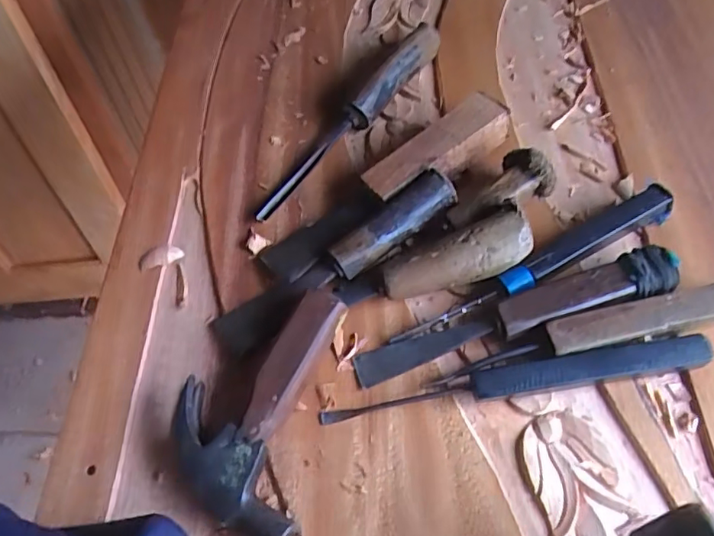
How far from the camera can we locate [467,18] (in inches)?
22.00

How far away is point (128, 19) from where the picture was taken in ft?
3.38

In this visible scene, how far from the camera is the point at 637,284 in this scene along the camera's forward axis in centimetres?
35.8

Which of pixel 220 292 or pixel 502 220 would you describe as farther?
pixel 220 292

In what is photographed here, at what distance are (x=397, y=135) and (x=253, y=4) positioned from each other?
242mm

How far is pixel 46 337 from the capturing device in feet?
4.46

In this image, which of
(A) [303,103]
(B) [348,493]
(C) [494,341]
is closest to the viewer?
(B) [348,493]

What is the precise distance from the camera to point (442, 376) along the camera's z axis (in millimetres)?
365

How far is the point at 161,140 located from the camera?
48.4 cm

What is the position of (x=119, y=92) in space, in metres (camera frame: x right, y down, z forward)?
(-0.485, -0.360, 1.136)

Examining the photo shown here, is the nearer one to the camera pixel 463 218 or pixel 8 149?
pixel 463 218

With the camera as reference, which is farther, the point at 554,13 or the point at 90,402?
the point at 554,13

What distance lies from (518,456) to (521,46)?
38.2 centimetres

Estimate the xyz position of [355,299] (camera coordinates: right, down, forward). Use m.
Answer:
(-0.001, 0.022, 0.388)

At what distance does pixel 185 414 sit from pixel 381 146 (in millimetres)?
271

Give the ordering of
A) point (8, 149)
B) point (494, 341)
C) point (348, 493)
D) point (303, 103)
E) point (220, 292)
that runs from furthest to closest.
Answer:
point (8, 149)
point (303, 103)
point (220, 292)
point (494, 341)
point (348, 493)

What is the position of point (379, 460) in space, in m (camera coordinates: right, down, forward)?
(0.014, 0.119, 0.342)

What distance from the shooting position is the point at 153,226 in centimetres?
44.4

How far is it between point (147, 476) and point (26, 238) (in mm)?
1116

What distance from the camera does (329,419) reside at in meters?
0.36

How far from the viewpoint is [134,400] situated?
377 mm

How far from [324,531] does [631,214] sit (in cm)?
29.3

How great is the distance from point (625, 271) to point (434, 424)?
0.16 meters
